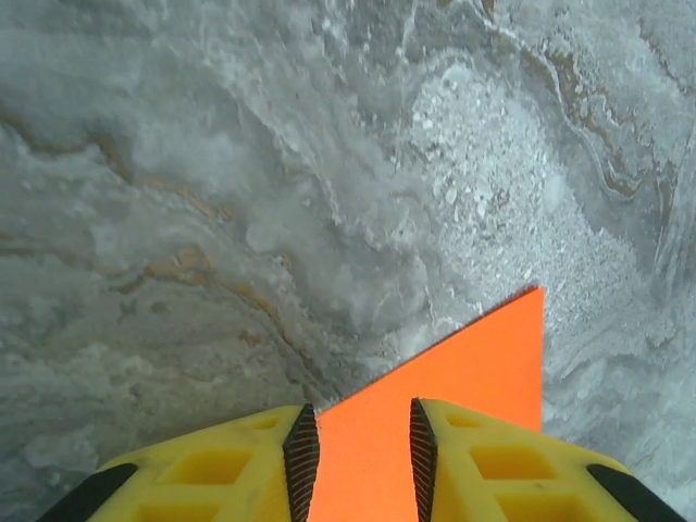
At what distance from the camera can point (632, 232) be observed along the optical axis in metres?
0.17

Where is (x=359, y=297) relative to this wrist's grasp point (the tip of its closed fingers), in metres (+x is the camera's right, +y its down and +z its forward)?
(0.000, -0.027, 0.003)

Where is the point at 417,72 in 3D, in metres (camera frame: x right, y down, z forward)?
(0.014, -0.041, 0.093)

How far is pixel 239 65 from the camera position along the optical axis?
71 mm

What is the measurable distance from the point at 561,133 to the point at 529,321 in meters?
0.06

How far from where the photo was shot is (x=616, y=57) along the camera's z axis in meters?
0.14

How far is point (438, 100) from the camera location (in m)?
0.10

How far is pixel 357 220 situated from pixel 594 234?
0.11 m

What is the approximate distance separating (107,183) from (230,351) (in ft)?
0.12

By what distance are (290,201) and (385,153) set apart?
0.03m

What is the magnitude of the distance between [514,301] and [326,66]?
91 mm

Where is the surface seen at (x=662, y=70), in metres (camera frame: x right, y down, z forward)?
(0.119, -0.074, 0.162)

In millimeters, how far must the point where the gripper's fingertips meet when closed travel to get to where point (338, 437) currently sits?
10

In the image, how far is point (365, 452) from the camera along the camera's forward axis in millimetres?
106

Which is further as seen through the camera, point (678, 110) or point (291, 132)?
point (678, 110)

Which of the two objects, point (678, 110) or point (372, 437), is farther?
point (678, 110)

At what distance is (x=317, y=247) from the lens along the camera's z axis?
86 mm

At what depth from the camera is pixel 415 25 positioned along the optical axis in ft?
0.29

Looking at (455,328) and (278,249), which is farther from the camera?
(455,328)

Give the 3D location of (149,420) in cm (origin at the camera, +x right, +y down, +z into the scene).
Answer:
(-3.5, 2.7, 7.3)

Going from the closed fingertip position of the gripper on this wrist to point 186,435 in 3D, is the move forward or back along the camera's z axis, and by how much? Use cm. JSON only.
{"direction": "back", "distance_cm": 2.2}

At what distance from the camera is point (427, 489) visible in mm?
74

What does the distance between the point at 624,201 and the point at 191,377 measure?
0.549 feet

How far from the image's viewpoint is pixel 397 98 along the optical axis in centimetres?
9.1

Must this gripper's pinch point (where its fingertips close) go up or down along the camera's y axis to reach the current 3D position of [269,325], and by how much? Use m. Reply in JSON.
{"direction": "up", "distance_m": 0.022}

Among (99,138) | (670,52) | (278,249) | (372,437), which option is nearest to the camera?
(99,138)

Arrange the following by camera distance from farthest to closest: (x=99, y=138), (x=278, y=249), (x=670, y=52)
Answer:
1. (x=670, y=52)
2. (x=278, y=249)
3. (x=99, y=138)
